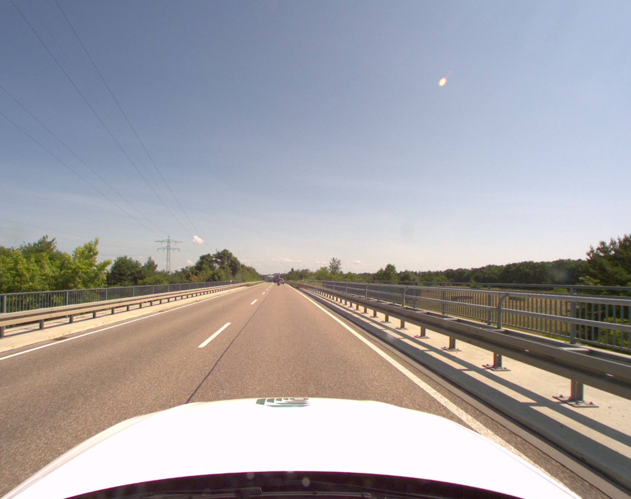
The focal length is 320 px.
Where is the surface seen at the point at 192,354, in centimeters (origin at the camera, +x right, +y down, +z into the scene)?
(-250, 209, 610)

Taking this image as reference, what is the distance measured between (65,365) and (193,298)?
18.2 metres

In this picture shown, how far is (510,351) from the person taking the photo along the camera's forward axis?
4.45m

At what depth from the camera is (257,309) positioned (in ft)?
49.9

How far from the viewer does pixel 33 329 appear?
822 cm

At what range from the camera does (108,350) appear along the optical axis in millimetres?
6266

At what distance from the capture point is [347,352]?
6401mm

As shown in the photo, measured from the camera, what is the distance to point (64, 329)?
8.43 metres

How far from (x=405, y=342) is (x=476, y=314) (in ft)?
15.1

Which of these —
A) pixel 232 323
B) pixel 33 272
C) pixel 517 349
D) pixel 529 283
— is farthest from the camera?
pixel 33 272

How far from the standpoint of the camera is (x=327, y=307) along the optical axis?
15.8 meters

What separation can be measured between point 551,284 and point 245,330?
746 centimetres

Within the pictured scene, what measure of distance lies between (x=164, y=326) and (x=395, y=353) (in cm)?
730

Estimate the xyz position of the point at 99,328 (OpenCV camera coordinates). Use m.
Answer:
(-6.81, 2.43, 9.23)

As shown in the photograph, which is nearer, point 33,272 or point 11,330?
point 11,330

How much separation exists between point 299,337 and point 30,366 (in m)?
5.44

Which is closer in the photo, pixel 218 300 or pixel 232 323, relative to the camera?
pixel 232 323

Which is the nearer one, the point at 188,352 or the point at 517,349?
the point at 517,349

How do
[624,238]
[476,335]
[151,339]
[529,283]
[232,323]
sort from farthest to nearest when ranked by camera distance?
[624,238] → [232,323] → [529,283] → [151,339] → [476,335]

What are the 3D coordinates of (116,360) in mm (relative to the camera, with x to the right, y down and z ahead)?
(-3785, 2058, 5549)

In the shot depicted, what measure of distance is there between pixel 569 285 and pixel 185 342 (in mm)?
8418

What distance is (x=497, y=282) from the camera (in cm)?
954

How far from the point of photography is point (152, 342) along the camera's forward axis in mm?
7172
